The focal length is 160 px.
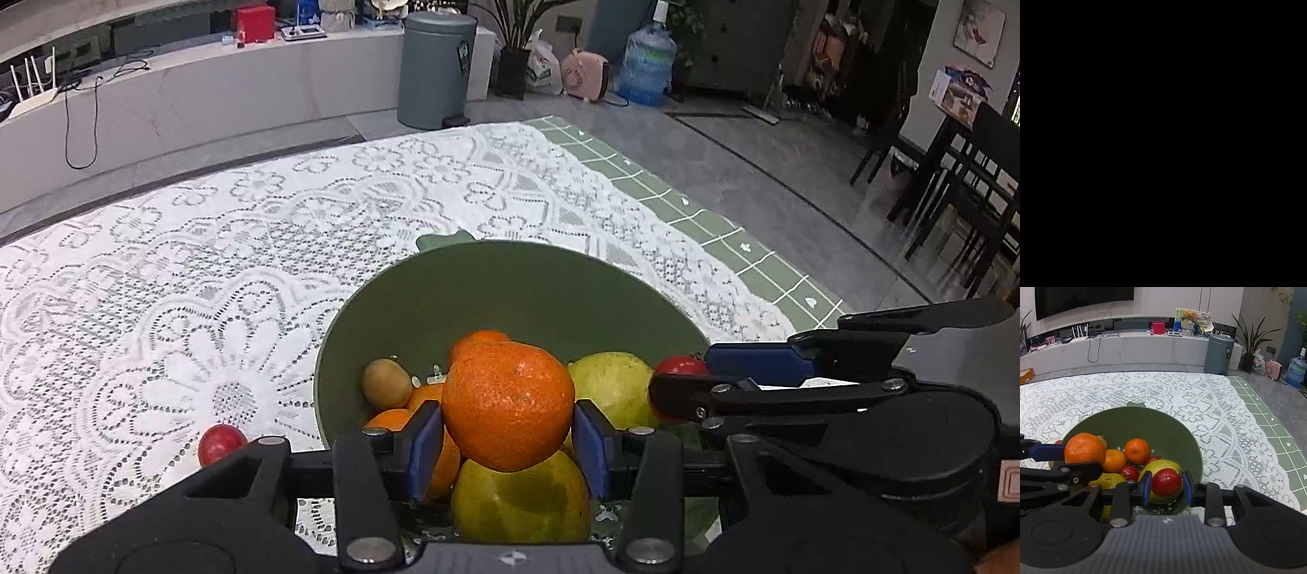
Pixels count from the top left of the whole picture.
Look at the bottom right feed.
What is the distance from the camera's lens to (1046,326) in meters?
1.358

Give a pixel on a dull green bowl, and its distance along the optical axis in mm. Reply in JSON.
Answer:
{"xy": [1161, 428], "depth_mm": 269}

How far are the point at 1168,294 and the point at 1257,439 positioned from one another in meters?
1.782

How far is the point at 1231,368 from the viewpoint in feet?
5.556

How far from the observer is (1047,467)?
26.2 cm

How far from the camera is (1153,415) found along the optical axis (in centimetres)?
26.7

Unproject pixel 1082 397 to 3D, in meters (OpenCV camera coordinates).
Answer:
(-0.237, -0.099, 0.437)

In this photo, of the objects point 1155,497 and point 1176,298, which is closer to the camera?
point 1155,497

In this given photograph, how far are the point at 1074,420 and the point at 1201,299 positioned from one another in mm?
1849

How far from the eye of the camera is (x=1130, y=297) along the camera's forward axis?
1.266m

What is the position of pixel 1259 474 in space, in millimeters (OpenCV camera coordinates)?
(184, 83, 275)

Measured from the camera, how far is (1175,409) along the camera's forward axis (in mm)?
407

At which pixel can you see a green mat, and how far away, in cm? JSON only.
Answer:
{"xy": [1287, 441], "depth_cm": 34.4}

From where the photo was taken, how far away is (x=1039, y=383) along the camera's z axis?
1.703 ft

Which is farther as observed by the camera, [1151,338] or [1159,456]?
[1151,338]

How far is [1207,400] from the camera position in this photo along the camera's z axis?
0.445m

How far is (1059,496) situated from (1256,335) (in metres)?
2.072

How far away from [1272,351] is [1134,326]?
1.844 m

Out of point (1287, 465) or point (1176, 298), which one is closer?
point (1287, 465)

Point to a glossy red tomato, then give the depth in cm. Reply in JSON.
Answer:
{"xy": [1166, 482], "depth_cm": 13.5}
